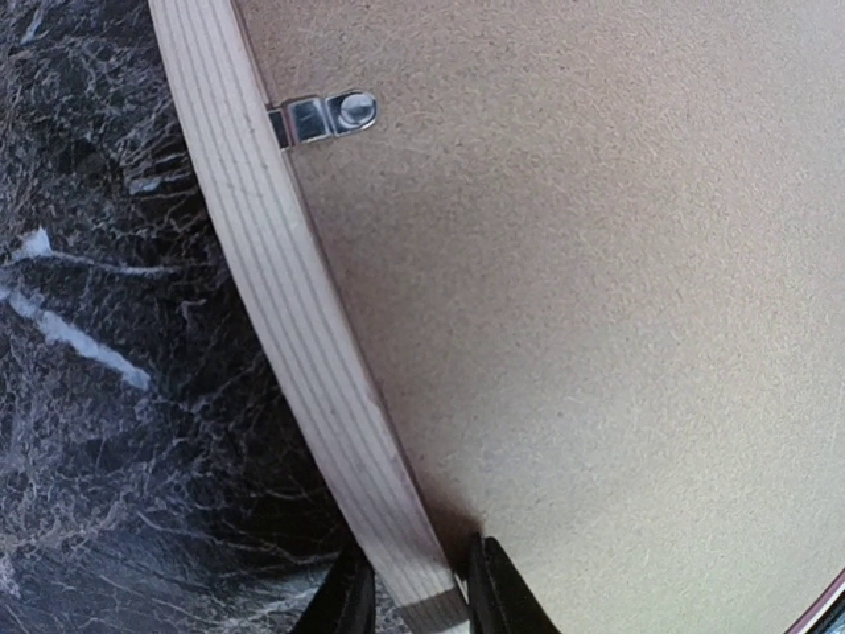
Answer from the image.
Q1. The distance from the gripper fingertips to the metal clip at (324, 116) is what in mm? Format: JSON
A1. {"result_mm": 95}

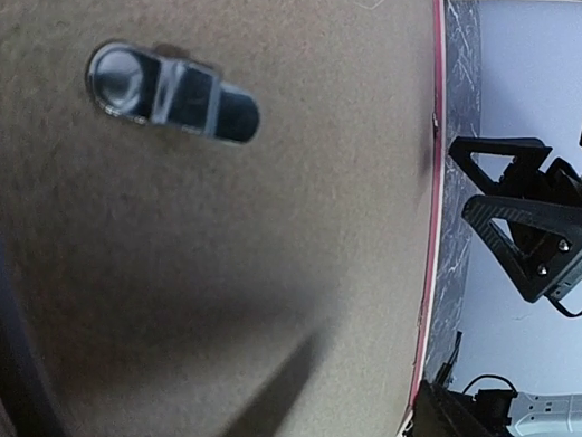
Q2. The distance from the gripper fingertips to the backing at (240, 271) is what in mm? Format: JSON
A2. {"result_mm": 44}

